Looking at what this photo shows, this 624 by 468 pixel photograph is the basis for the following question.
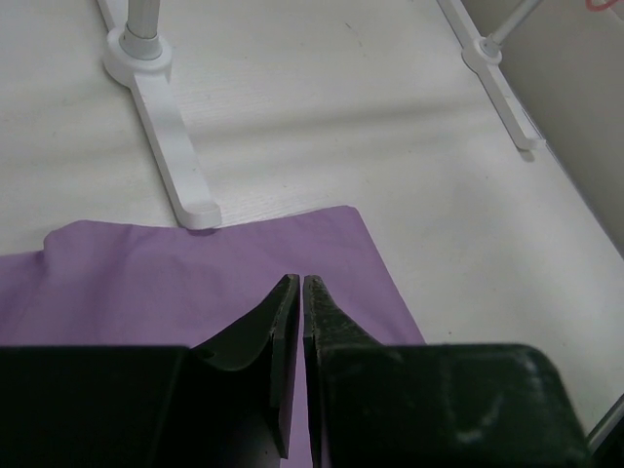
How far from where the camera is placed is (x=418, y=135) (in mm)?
493

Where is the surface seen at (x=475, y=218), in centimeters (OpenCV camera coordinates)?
(19.9, -2.6, 47.2)

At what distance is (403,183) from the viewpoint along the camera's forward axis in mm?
447

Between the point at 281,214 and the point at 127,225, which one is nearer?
the point at 127,225

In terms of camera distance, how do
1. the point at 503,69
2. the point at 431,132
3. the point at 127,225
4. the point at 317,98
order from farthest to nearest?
1. the point at 503,69
2. the point at 431,132
3. the point at 317,98
4. the point at 127,225

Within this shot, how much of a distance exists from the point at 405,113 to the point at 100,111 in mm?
353

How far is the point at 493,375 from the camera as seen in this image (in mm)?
32

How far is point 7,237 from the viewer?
10.69 inches

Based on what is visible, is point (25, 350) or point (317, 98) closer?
point (25, 350)

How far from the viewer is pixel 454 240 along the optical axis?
44.4 cm

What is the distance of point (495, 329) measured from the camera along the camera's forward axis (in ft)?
1.359

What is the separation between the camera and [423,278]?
0.403m

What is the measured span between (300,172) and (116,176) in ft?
0.564

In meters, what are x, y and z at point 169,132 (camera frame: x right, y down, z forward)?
(-0.127, -0.094, 0.332)

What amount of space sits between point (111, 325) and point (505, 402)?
29.3 cm

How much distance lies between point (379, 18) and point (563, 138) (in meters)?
0.367

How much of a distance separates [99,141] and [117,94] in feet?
0.184

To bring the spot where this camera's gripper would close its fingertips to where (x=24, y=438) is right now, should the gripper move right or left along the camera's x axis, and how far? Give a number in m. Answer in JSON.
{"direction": "left", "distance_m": 0.017}

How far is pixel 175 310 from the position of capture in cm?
29.2

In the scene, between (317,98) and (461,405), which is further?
(317,98)

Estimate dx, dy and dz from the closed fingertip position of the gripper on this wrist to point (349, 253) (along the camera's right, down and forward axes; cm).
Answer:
(3.9, -0.2, 21.6)

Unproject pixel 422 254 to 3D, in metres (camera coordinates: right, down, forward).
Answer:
(0.118, 0.017, 0.416)

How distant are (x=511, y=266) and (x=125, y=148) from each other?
0.442 m

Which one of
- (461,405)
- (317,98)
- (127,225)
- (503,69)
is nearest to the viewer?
(461,405)

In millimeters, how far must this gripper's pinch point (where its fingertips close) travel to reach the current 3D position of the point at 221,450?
106

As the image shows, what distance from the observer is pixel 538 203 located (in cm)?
53.7

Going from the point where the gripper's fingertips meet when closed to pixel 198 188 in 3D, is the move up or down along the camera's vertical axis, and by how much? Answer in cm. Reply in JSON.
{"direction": "up", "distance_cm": 5.9}
